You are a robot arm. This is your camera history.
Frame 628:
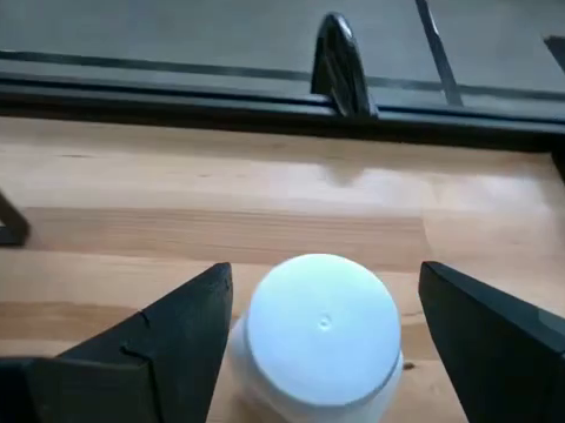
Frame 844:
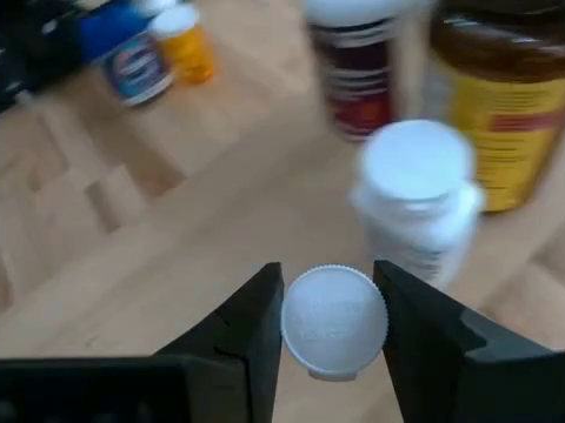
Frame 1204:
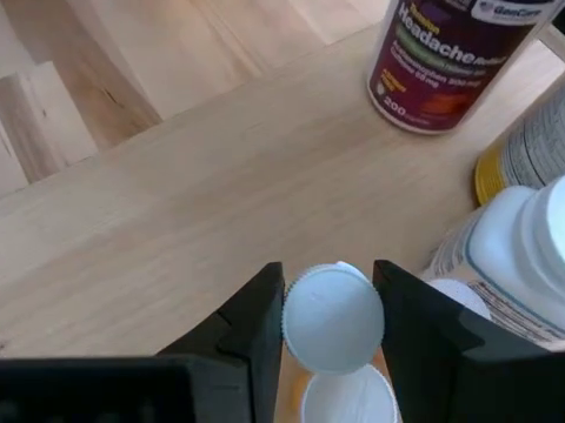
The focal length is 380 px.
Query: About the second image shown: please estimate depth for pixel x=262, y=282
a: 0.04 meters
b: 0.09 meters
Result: b: 0.09 meters
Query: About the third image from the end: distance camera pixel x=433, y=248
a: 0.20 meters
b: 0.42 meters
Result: a: 0.20 meters
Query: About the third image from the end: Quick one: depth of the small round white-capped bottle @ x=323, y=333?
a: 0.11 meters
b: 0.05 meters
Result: a: 0.11 meters
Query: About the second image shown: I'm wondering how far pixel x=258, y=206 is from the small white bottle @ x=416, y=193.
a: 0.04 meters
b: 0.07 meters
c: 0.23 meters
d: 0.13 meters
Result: d: 0.13 meters
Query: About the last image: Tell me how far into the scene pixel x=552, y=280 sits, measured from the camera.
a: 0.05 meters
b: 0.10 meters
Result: b: 0.10 meters
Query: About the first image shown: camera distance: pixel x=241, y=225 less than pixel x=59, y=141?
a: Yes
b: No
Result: a: Yes
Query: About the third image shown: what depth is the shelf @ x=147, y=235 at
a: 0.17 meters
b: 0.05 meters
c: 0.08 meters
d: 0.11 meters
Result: a: 0.17 meters
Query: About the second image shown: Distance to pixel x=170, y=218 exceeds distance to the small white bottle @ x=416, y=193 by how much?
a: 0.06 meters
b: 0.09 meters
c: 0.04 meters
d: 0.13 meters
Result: d: 0.13 meters
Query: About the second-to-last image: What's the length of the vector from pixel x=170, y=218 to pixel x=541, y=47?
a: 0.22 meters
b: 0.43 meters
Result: a: 0.22 meters
